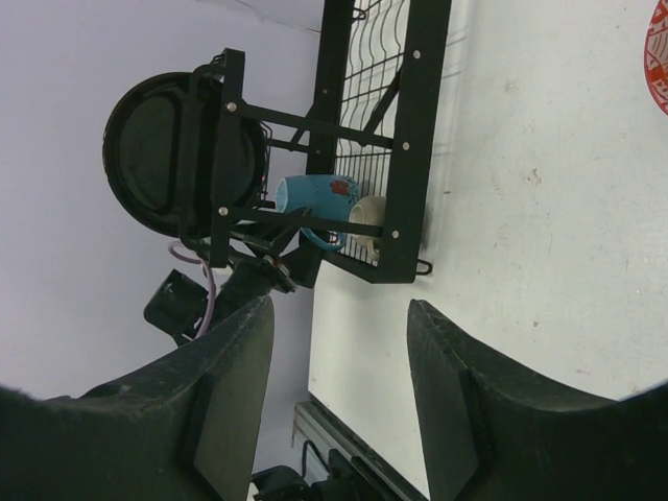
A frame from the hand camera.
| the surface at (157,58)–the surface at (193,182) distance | 0.475 m |
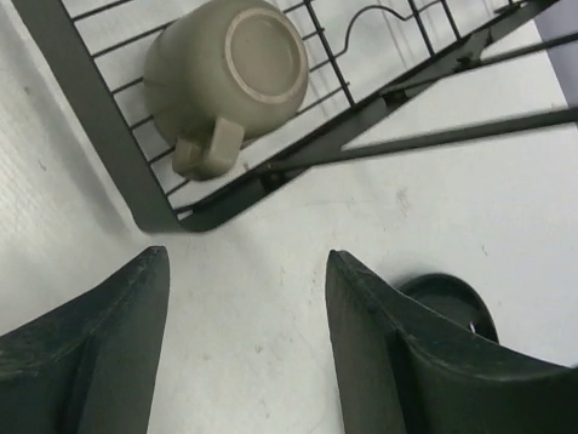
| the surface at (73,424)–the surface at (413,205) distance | 0.340 m |
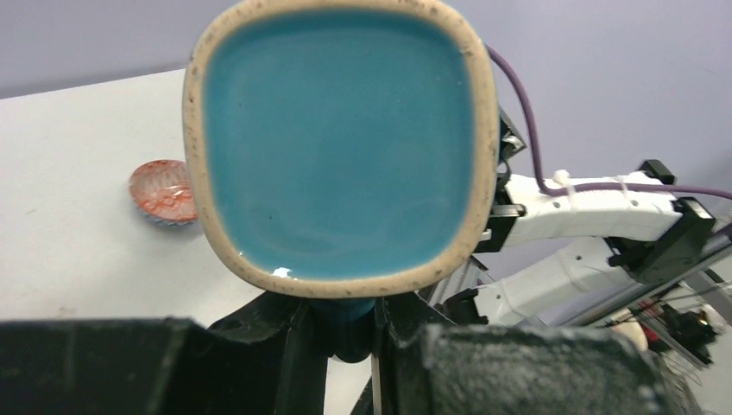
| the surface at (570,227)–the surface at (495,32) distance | 0.451 m |
